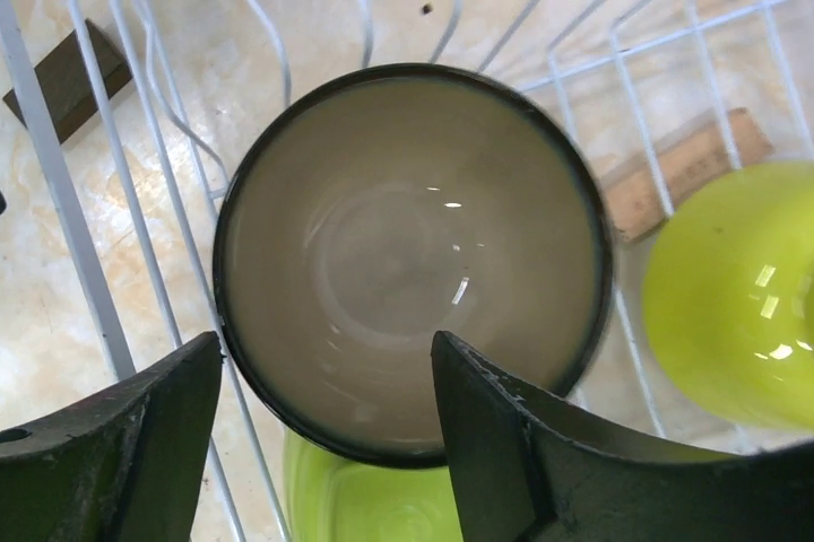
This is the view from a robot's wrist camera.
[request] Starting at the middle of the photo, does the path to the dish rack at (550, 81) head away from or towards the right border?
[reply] Towards.
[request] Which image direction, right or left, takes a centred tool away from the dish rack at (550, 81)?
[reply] Left.
